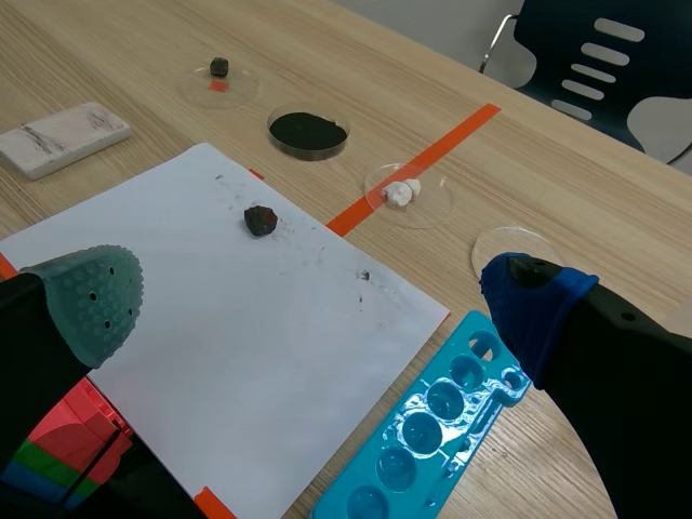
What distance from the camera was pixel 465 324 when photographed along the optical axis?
12.26 inches

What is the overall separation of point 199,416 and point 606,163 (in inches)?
20.01

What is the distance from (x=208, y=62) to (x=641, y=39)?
96.7 centimetres

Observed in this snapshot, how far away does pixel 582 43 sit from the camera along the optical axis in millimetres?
1005

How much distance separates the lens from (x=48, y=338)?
0.268ft

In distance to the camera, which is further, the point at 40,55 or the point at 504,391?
the point at 40,55

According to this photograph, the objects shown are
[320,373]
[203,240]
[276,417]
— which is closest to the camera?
[276,417]

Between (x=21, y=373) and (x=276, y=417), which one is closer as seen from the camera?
(x=21, y=373)

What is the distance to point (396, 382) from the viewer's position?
29.7cm

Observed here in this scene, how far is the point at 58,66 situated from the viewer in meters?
0.477

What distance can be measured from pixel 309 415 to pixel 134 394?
113 mm

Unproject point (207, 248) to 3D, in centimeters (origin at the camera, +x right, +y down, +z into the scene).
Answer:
(-12.0, -0.7, 34.8)

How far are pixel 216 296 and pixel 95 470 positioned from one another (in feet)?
0.430

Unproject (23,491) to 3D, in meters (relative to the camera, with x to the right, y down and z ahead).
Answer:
(-0.176, 0.125, 0.223)

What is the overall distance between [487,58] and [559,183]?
682mm

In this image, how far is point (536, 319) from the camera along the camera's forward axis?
0.093 m

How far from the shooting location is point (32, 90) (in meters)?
0.444

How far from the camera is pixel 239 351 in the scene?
0.296 meters

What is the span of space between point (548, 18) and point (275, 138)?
2.916ft

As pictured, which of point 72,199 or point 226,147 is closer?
point 72,199

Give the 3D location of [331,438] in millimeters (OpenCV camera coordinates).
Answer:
(-14, 116, 269)

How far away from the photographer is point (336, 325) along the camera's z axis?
1.047ft

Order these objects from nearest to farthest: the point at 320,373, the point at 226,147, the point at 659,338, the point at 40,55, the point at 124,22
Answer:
the point at 659,338, the point at 320,373, the point at 226,147, the point at 40,55, the point at 124,22
